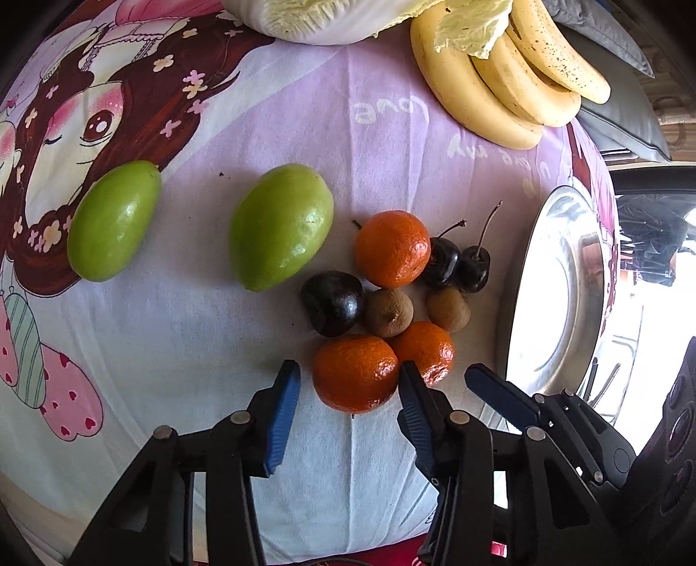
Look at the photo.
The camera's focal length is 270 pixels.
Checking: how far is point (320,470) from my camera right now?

~157 mm.

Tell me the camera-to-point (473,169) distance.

~179 mm.

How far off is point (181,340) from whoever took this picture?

~120 mm.

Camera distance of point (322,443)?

~156 mm.

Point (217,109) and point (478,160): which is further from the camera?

Point (478,160).

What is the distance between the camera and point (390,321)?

~136 mm.

